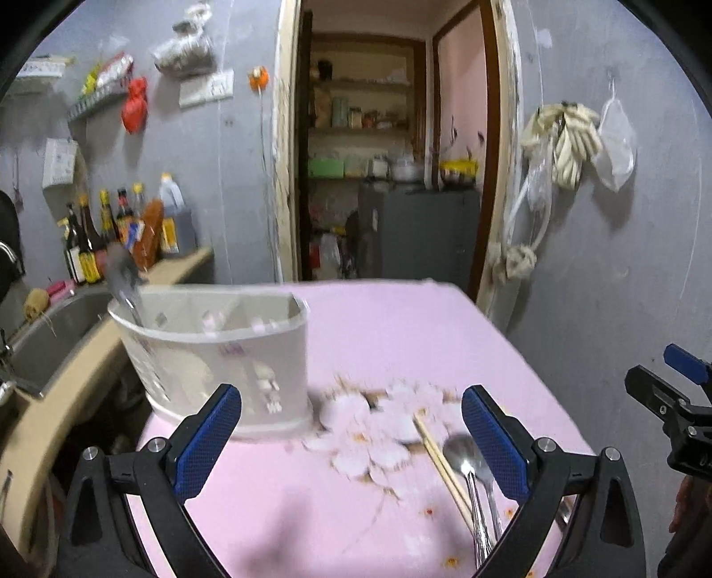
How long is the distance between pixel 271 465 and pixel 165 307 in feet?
0.59

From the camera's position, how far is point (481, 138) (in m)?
1.03

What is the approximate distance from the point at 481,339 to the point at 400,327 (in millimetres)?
128

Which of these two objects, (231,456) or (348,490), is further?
(231,456)

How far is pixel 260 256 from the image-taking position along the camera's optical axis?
783mm

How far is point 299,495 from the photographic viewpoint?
182mm

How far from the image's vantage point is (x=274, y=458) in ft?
0.70

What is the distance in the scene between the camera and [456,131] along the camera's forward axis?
125.7 cm

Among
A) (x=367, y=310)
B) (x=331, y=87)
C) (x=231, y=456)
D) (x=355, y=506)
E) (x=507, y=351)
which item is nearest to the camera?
(x=355, y=506)

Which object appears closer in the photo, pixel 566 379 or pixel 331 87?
pixel 566 379

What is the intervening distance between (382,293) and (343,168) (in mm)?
1531

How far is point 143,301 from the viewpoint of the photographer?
21.1cm

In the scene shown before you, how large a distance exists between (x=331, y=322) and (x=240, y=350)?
233 mm

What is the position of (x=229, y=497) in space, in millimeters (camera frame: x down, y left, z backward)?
(155, 101, -171)

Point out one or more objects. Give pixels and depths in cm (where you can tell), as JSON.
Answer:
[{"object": "white plastic slotted utensil holder", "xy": [223, 360], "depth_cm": 17.6}, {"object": "grey cabinet", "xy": [418, 236], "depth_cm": 116.1}, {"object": "steel sink", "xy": [54, 334]}, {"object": "pink flowered tablecloth", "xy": [378, 329], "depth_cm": 39.6}, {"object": "beige counter", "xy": [58, 396]}]

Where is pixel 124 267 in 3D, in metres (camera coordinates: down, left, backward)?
(-0.037, 0.199, -0.176)

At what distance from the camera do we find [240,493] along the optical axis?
176 mm

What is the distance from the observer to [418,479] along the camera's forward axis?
19.3 cm
